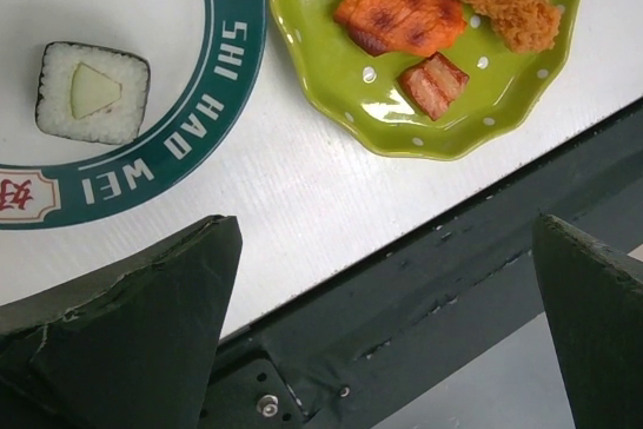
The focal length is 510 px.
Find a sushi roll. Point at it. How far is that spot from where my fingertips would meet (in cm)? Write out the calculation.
Where the fingertips would meet: pixel (383, 227), depth ≈ 14.9 cm
Sushi roll: pixel (95, 77), depth ≈ 21.7 cm
Forward = object depth - fingertip depth = 21.7 - 14.9 = 6.8 cm
Right of the fingertips ≈ -12.4 cm
Down from the fingertips ≈ -5.6 cm
Distance = √(forward² + right² + down²) = √(6.8² + (-12.4)² + (-5.6)²) = 15.2 cm
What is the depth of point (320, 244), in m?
0.320
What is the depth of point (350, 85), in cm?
29.0
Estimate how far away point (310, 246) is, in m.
0.317
